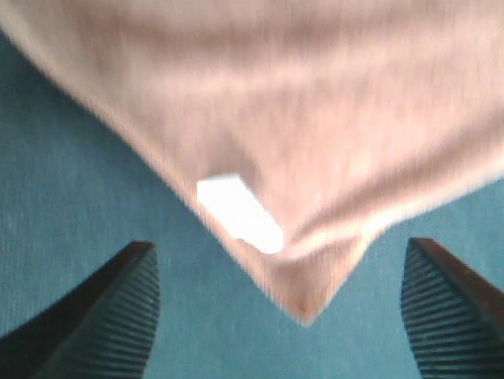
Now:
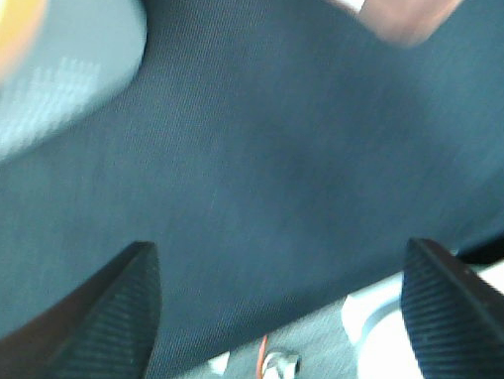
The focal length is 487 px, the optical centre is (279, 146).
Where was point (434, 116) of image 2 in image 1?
[347, 368]
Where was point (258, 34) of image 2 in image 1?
hidden
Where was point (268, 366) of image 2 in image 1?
out of view
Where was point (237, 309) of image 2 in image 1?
out of view
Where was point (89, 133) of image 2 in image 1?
out of view
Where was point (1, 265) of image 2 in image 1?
out of view
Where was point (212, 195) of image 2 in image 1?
out of view
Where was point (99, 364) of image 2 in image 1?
on the gripper
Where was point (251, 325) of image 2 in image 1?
out of view
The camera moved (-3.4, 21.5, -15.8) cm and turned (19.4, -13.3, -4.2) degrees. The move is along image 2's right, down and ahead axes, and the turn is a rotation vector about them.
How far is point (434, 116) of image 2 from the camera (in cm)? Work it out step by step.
Match in image 1: (347, 368)
Lens distortion: small
With the camera's turn undone = (347, 368) rotated by (-19.4, 13.3, 4.2) degrees = (476, 655)
Shift in y = 655 - 116 = 539 px
Pixels from centre = 655 - 146 = 509 px
Depth = (focal length * move down - pixels from centre * move ahead) / shift = (487 * 21.5 - 509 * (-15.8)) / 539 = (10470.5 - (-8042.2)) / 539 = 18512.7 / 539 = 34.3 cm
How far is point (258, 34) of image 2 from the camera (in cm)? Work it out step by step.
Match in image 1: hidden, so can't triangulate
Estimated depth ~ 34.8 cm
